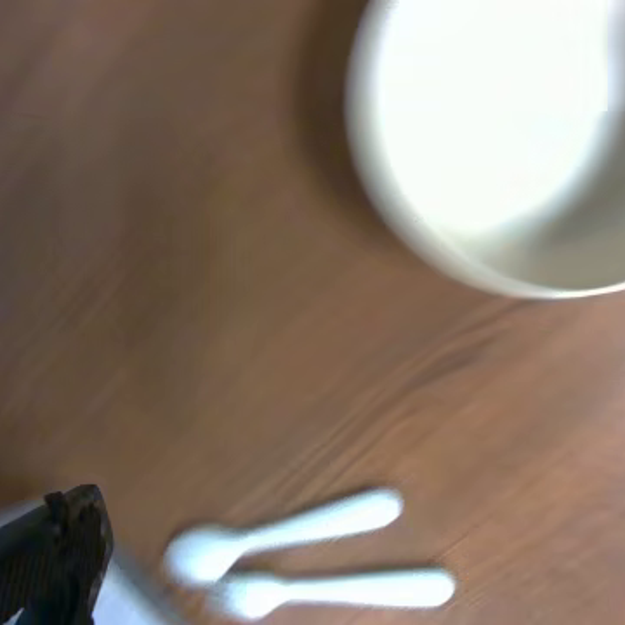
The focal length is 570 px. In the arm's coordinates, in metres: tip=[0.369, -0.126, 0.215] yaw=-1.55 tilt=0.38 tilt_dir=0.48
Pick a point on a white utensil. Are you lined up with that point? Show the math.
White utensil: at (205, 549)
Spot straight below the gripper: (453, 338)
Error right in the image ≈ -0.156 m
Error up in the image ≈ -0.142 m
Image right, in the arm's axes = (cos(yaw), sin(yaw)) = (cos(-1.55), sin(-1.55)) = (0.021, -1.000)
Image up, in the arm's axes = (-sin(yaw), cos(yaw)) = (1.000, 0.021)
Move = error right * image right + error up * image up = -0.156 * (0.021, -1.000) + (-0.142) * (1.000, 0.021) = (-0.145, 0.153) m
New position = tip + move = (0.369, -0.126) + (-0.145, 0.153) = (0.224, 0.027) m
Length of the move = sqrt((-0.145)^2 + 0.153^2) = 0.211 m
Lined up (within 0.02 m)? 0.211 >= 0.02, so no
